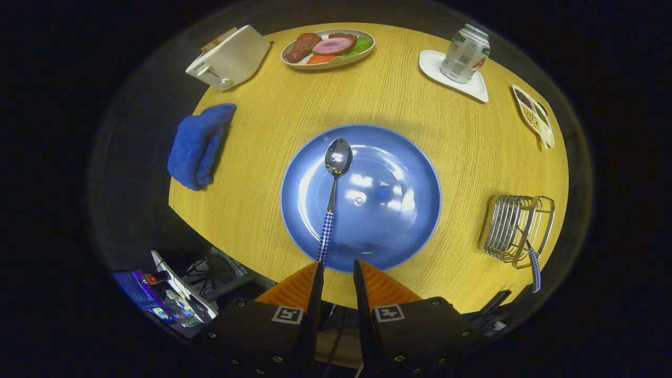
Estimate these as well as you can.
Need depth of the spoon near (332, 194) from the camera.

0.224 m

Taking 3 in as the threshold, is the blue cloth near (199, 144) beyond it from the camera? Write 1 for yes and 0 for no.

1

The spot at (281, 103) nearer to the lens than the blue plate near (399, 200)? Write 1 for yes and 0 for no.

0

